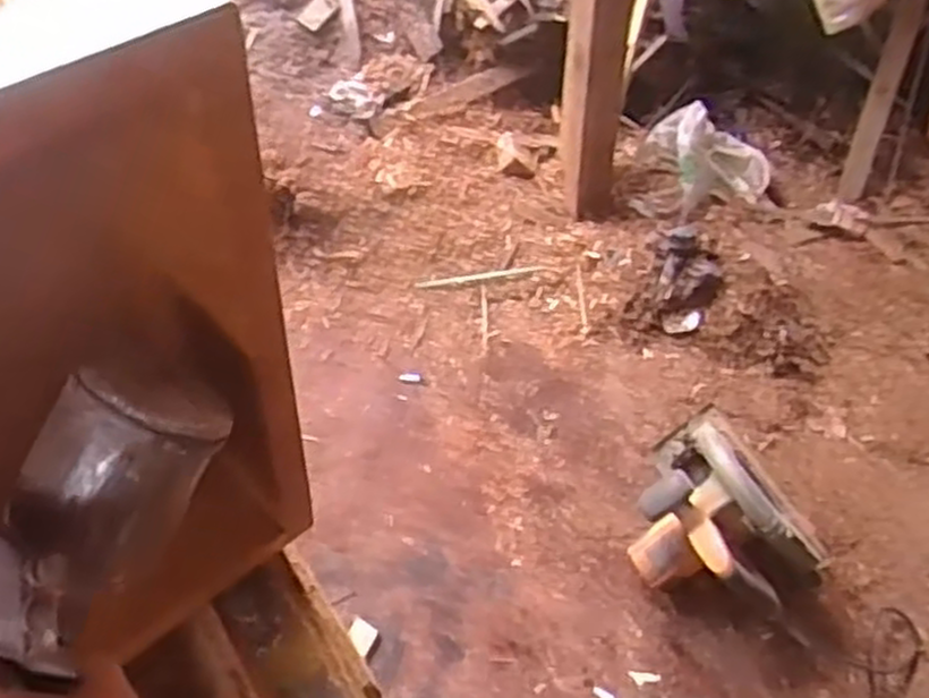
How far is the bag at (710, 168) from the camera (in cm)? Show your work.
Edges: (635, 165), (771, 165)
Physical span ~ 27.0 cm
Apparent span = 771 - 635 = 136 px
Focal length ~ 900 px
Distance = focal length * physical span / apparent span = 900 * 27.0 / 136 = 178.7 cm
